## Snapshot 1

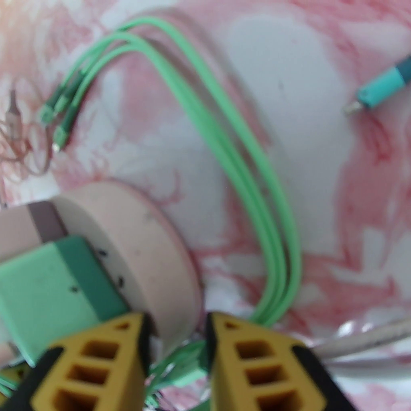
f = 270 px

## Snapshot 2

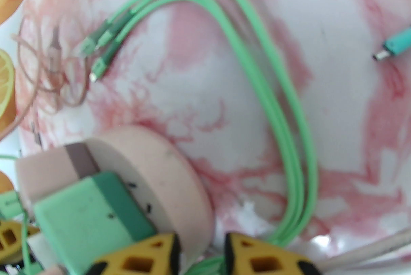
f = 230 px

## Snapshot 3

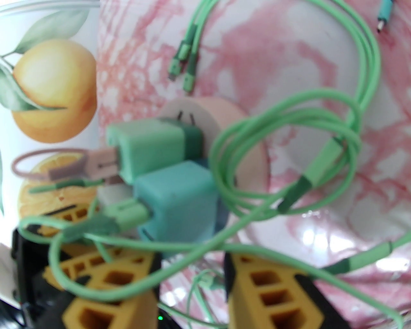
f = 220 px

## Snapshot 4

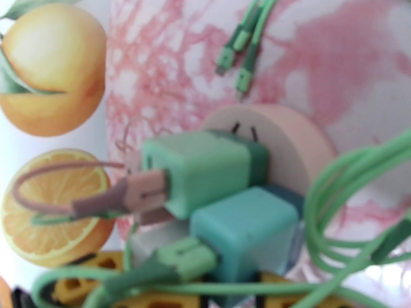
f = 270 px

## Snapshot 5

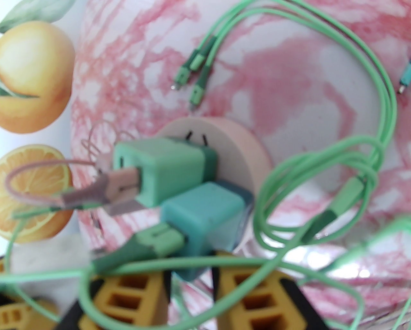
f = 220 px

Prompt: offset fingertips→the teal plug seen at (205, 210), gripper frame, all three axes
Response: 0.3 centimeters to the right; 2.6 centimeters up; 0.8 centimeters forward.

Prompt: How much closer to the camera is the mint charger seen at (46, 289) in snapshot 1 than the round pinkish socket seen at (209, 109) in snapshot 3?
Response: 4.0 centimeters.

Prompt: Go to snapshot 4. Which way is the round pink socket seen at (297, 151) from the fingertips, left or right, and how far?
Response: 2.4 centimeters to the right.

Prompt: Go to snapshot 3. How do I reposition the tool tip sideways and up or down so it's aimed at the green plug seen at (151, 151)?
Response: 2.3 centimeters to the left; 3.8 centimeters up.

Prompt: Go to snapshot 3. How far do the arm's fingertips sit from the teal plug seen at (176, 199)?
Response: 3.3 centimeters.

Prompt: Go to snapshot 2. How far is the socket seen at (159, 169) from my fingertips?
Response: 4.1 centimeters.

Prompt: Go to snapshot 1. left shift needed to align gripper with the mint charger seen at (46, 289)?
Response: Yes.

